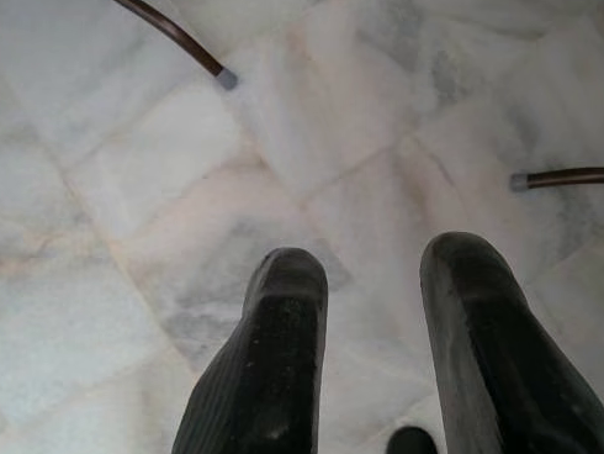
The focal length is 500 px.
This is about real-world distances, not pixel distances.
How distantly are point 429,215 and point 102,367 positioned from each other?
48.8 centimetres

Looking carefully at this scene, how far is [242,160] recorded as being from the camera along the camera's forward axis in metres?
0.74

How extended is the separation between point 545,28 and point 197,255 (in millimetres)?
675

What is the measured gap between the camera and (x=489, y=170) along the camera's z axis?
2.361ft

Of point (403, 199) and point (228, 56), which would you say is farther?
point (228, 56)

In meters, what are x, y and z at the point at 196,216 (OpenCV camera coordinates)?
(-0.148, -0.014, 0.726)

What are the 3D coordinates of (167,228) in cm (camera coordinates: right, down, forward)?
(-18.9, 0.3, 72.5)

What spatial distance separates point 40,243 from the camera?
0.73 m

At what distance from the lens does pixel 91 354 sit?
0.69m

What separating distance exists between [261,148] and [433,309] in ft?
2.22

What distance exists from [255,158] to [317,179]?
0.10 m

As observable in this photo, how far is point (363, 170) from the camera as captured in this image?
0.73 metres

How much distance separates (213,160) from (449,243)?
0.68 m

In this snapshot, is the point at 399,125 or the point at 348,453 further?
the point at 399,125

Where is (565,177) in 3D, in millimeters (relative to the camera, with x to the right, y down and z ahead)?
(358, -68, 652)

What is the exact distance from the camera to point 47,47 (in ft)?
2.79

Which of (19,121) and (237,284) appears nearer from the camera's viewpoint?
(237,284)

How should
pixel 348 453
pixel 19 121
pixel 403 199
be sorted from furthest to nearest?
pixel 19 121
pixel 403 199
pixel 348 453

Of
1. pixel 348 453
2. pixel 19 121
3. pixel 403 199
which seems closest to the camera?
pixel 348 453

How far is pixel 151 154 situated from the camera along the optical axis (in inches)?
29.91

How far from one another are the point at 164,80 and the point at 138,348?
40.5cm

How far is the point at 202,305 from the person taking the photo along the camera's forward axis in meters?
0.69

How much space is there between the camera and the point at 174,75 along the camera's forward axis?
31.48 inches
